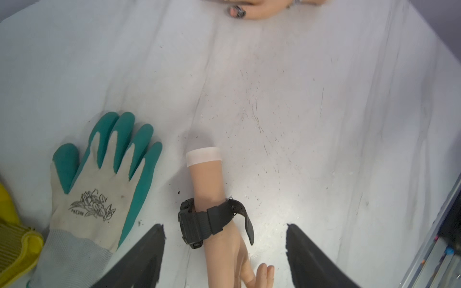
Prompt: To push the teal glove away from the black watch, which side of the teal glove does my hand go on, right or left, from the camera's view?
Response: right

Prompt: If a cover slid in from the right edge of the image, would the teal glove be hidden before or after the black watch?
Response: after

